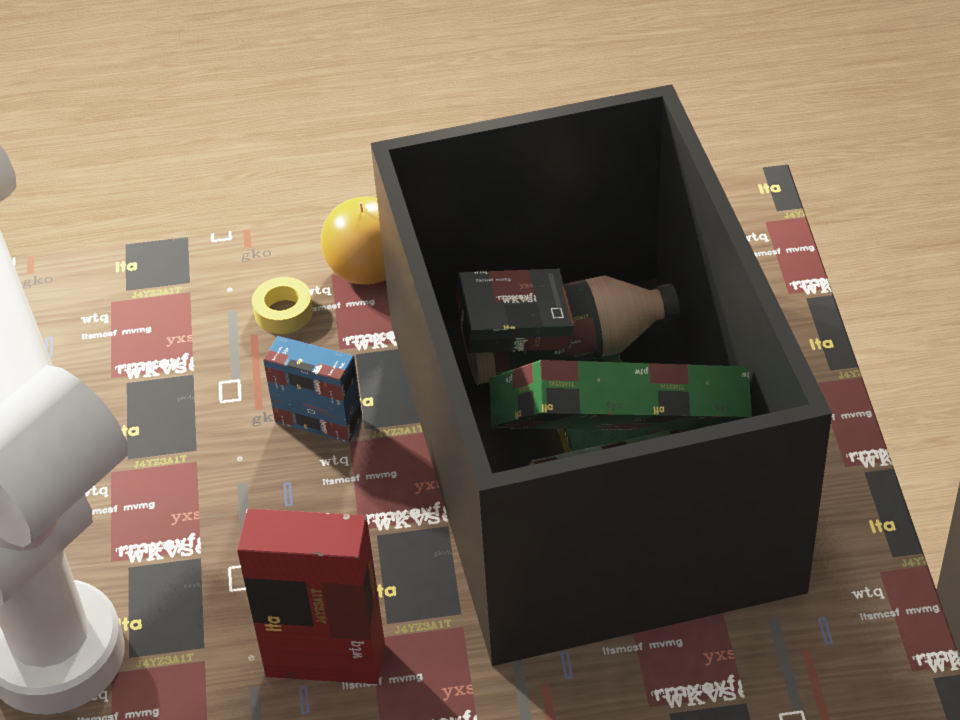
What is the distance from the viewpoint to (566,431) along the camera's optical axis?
164.4 cm

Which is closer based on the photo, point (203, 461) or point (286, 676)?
point (286, 676)

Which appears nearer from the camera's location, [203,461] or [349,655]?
[349,655]

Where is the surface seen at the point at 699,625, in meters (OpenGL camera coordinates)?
(0.173, -0.209, -1.558)

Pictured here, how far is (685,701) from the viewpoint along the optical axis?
4.961ft

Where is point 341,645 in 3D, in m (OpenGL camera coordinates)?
(-0.105, -0.217, -1.499)

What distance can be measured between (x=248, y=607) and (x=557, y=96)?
1.89 meters

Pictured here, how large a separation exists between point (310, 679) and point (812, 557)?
403 millimetres

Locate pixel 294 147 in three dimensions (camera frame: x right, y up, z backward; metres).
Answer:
(-0.308, 0.353, -3.281)

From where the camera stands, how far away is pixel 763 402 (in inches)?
60.62

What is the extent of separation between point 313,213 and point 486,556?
1797 millimetres

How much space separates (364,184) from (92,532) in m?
1.63

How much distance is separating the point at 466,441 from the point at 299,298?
0.43m

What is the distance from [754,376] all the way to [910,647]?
0.796 feet

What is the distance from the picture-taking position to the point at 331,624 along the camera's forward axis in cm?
147.9

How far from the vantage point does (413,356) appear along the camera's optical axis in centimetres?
164.6

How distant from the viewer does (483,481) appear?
138.4cm

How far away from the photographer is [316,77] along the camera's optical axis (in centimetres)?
340.1

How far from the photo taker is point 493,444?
1689mm

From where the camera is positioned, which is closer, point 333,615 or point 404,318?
point 333,615

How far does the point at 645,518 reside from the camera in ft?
4.75
